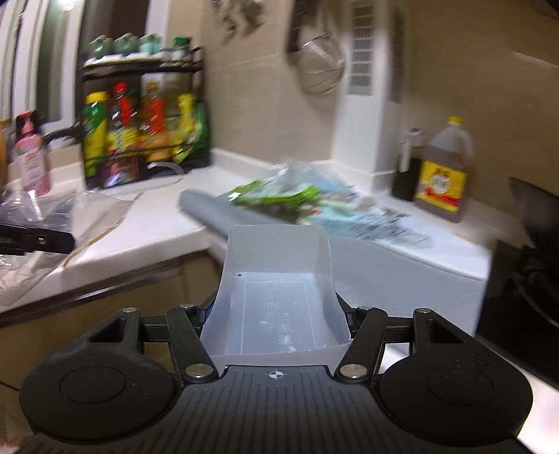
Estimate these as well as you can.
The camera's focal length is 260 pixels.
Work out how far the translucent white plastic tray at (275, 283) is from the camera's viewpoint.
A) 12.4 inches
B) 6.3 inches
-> B
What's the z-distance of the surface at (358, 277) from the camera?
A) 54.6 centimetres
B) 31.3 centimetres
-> B
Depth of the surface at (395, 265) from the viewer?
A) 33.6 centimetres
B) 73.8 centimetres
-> A
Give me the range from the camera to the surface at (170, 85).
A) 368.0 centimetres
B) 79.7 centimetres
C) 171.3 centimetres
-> B
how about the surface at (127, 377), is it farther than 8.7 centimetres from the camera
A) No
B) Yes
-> A
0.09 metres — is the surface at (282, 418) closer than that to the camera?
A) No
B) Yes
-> B
